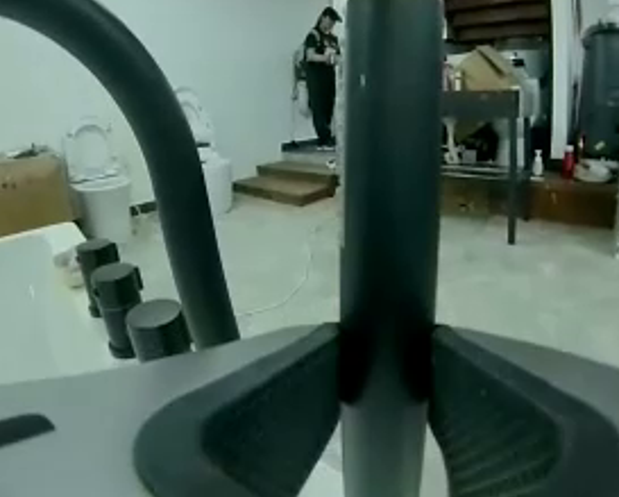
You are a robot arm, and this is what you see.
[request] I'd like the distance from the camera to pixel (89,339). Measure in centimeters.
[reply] around 35.7 centimeters
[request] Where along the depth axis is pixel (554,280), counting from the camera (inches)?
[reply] around 50.1 inches
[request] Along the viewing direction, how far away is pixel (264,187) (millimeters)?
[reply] around 3042 millimeters
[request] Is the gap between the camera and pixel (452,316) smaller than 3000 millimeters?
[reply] yes
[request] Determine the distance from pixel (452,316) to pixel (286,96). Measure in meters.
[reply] around 3.069 meters
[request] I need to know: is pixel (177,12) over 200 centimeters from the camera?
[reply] yes
